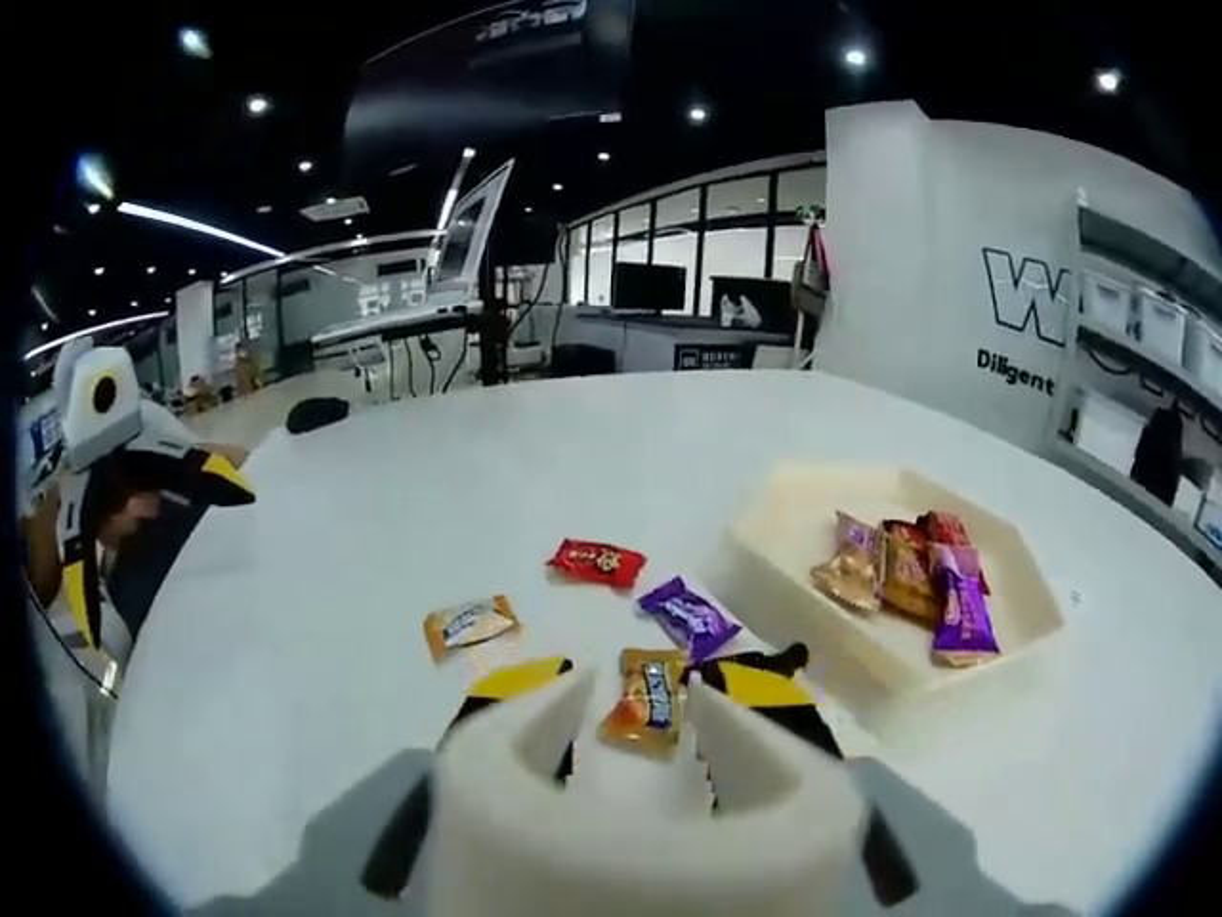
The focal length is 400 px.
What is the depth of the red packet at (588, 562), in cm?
20.7
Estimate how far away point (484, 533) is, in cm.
22.8
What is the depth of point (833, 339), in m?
2.14
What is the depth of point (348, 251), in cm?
392.3
